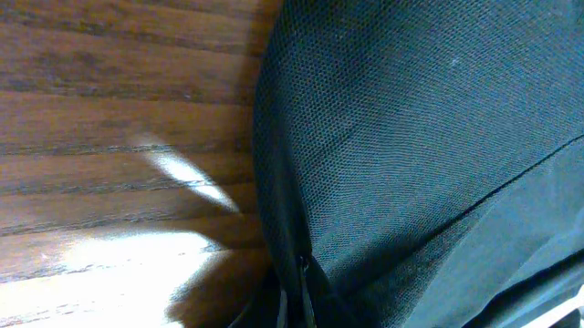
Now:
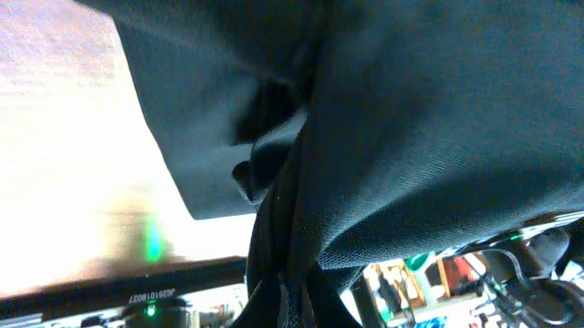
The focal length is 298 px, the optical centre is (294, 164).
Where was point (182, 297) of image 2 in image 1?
out of view
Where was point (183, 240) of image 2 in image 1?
out of view
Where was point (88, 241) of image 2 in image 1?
out of view
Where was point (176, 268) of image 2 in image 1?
out of view
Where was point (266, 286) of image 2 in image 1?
on the gripper
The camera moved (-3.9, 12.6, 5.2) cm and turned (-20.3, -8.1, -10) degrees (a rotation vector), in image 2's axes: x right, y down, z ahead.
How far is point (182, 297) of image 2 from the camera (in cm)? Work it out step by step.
Same point in image 1: out of view, so can't triangulate
Depth: about 32.1 cm
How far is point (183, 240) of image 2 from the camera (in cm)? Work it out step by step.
Same point in image 1: out of view, so can't triangulate
Depth: about 28.1 cm
